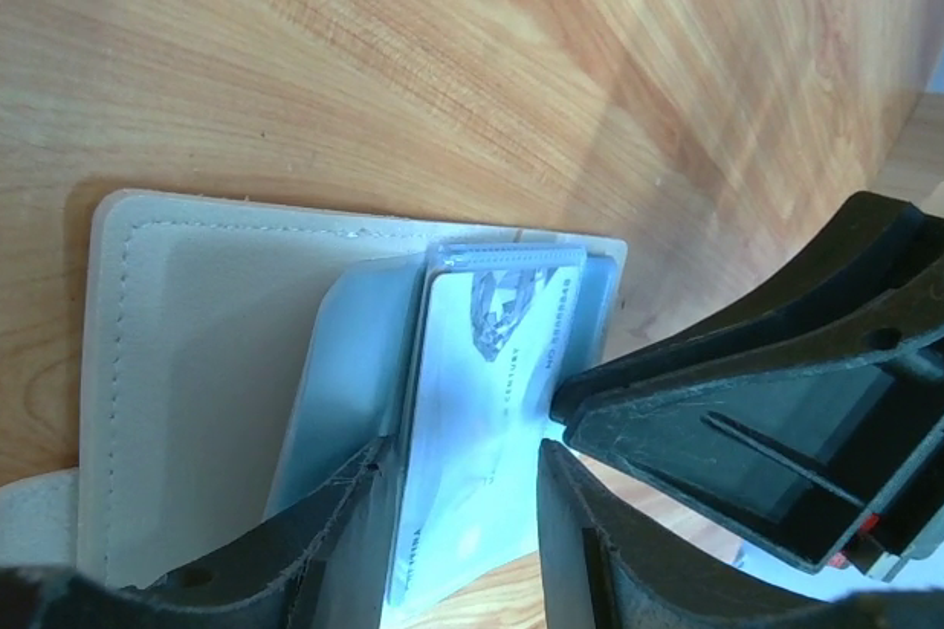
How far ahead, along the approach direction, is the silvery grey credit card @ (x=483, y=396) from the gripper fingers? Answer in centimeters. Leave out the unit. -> 1.8
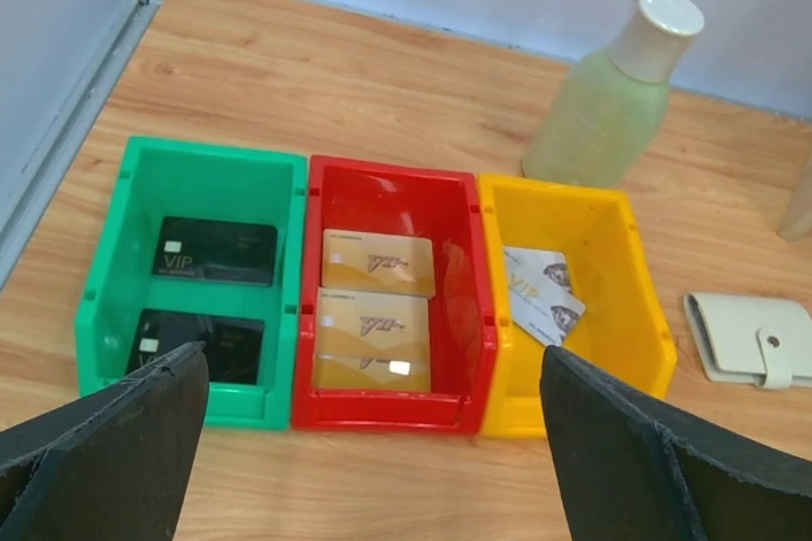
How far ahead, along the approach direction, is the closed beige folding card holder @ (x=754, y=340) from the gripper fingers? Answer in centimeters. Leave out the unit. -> 17.8
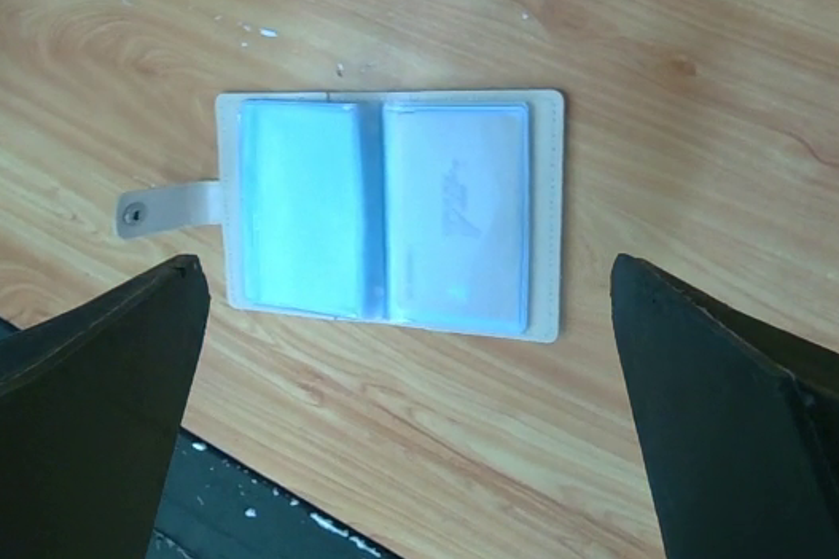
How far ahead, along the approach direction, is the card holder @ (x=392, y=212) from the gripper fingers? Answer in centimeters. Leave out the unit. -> 10.1
